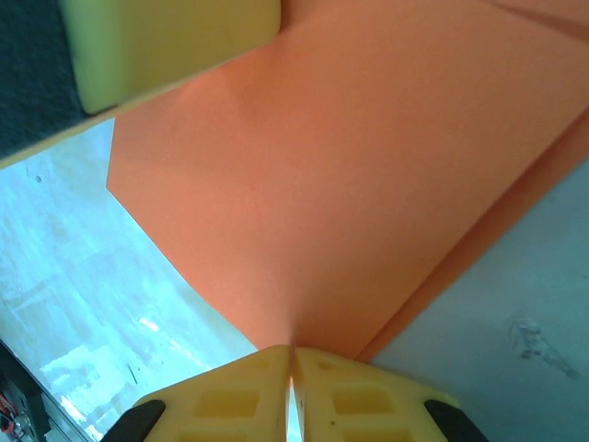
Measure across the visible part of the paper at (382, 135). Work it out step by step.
True size ≈ 5.3 cm
Endpoints: (281, 25), (487, 249)
Apparent size = sqrt((487 - 281)^2 + (249 - 25)^2) = 304 px
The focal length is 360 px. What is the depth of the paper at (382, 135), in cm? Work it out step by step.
Depth = focal length * true size / apparent size = 360 * 5.3 / 304 = 6.3 cm
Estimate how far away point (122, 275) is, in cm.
13.2
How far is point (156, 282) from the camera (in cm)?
12.0
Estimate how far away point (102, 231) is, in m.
0.131
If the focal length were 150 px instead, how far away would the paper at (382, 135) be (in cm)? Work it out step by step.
Depth = focal length * true size / apparent size = 150 * 5.3 / 304 = 2.6 cm
